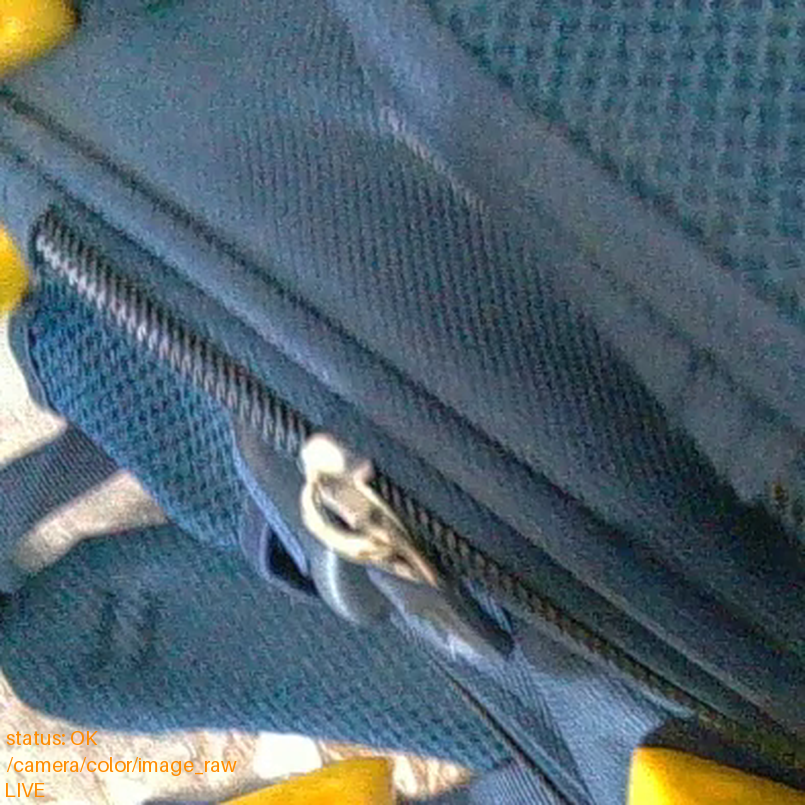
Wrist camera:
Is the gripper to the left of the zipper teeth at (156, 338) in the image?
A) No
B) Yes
A)
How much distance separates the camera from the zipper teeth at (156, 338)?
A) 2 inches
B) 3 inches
B)
